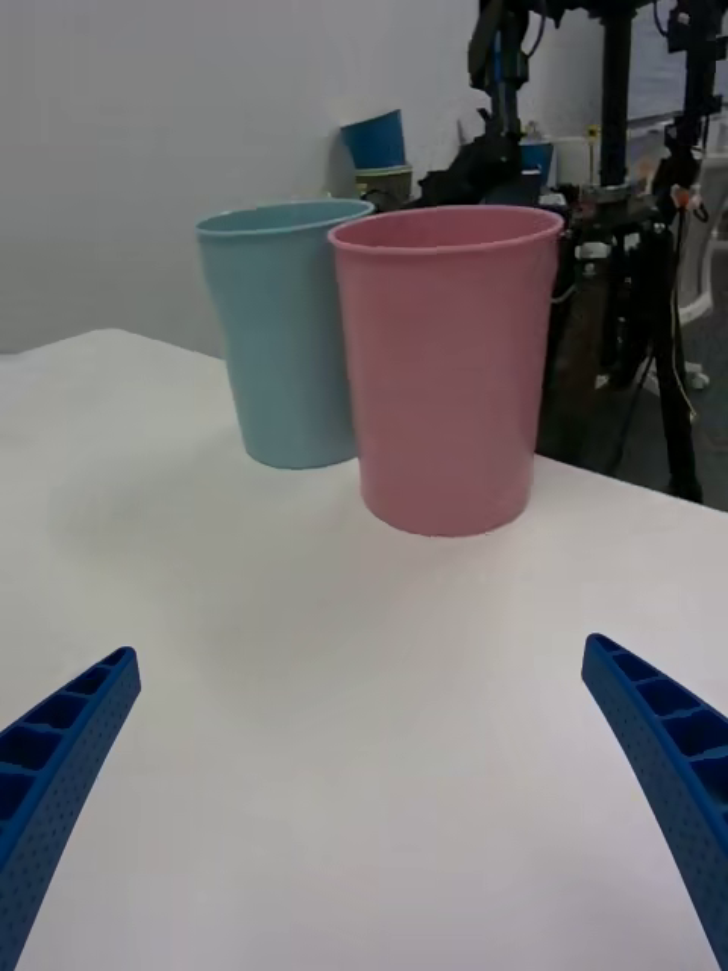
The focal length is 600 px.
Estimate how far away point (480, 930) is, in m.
0.249
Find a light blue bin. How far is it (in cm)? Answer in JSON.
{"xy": [288, 349], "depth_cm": 51.9}
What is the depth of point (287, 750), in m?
0.329
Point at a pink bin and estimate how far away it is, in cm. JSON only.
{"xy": [445, 380], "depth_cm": 40.3}
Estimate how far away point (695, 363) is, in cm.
280.7
